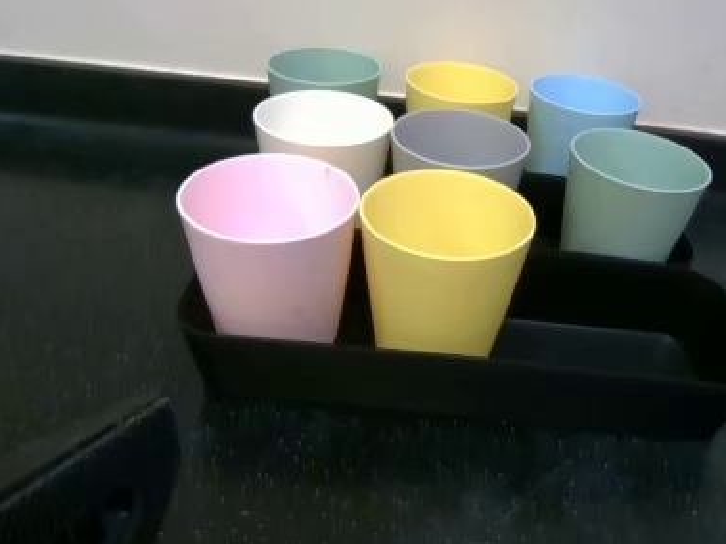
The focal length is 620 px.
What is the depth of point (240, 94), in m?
0.48
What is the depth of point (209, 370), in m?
0.27
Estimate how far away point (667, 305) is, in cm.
33.4
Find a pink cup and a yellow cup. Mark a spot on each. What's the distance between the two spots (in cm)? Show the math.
Pink cup: at (271, 246), depth: about 23.6 cm
Yellow cup: at (445, 259), depth: about 23.7 cm
Difference across the image: about 6.6 cm
Depth difference = 23.7 - 23.6 = 0.1 cm
Distance = sqrt(difference across the image^2 + depth difference^2) = sqrt(6.6^2 + 0.1^2) = 6.6 cm
